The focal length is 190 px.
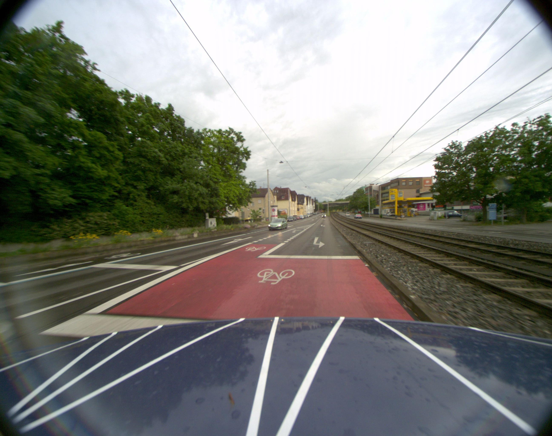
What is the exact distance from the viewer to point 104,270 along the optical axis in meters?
6.83

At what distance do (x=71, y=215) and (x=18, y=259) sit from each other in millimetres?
5770

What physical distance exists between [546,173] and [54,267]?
39226 mm

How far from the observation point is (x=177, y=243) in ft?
44.5

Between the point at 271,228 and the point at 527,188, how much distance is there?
28.2 m

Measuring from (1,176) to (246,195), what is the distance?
22.7 metres

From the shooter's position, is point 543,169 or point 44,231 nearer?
point 44,231

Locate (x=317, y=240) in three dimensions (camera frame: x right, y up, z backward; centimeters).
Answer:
(269, -135, -1291)

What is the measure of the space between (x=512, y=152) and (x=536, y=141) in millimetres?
2009

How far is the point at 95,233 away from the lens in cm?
1238

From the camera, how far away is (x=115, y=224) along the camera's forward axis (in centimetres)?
1325

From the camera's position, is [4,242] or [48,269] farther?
[4,242]

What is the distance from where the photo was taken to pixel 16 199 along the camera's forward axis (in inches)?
328

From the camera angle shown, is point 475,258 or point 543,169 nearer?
point 475,258

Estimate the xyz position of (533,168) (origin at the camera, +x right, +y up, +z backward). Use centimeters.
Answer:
(2833, 573, -2141)

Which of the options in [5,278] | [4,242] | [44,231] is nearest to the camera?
[5,278]

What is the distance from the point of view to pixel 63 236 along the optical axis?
11.0 metres

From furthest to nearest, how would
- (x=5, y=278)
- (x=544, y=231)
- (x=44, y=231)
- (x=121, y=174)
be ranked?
(x=544, y=231)
(x=121, y=174)
(x=44, y=231)
(x=5, y=278)

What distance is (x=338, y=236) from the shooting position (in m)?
14.5

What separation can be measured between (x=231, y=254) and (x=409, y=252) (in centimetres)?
852

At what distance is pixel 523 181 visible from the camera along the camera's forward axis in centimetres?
2043

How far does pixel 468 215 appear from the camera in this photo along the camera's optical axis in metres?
34.0

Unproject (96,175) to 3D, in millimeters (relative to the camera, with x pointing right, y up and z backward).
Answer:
(-11591, 2845, -12412)
